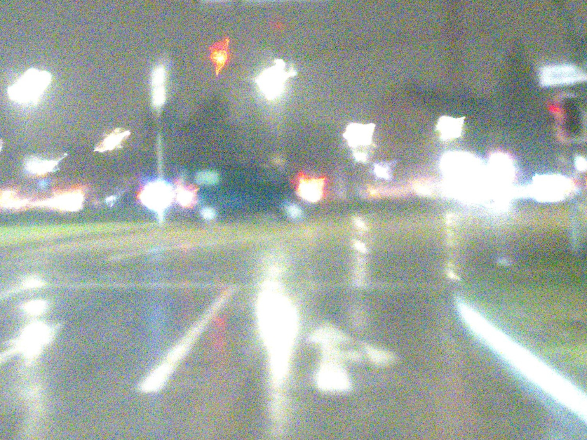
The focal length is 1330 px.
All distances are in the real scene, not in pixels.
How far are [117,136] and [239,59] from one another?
2528 centimetres

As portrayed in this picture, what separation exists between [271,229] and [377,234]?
82.9 inches

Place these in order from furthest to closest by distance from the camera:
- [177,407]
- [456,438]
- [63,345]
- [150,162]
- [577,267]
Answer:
1. [150,162]
2. [577,267]
3. [63,345]
4. [177,407]
5. [456,438]

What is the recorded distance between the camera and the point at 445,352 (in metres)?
12.6

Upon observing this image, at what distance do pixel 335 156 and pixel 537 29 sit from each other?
4.65 meters

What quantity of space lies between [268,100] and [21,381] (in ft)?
53.6

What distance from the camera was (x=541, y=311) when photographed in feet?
46.8

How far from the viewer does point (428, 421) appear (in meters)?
8.73

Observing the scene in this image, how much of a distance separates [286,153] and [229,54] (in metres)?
2.22

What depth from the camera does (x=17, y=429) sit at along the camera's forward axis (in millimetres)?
8746

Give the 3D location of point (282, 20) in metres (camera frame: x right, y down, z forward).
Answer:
(-0.22, -3.89, 26.15)

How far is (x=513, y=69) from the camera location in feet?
85.5

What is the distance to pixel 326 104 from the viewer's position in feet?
86.1

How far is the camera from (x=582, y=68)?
84.3 ft

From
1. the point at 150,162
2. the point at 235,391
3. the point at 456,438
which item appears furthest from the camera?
the point at 150,162

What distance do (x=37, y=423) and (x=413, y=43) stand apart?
1837 centimetres

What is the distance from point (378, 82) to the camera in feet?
85.9

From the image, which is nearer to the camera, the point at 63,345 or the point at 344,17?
the point at 63,345

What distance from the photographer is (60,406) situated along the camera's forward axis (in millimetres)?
9479

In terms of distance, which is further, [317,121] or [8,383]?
[317,121]

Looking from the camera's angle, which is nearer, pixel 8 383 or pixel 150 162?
pixel 8 383

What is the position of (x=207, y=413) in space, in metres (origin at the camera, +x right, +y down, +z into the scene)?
(-0.59, 1.32, 9.17)

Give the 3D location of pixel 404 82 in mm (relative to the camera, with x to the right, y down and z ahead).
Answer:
(2205, -2703, 26267)
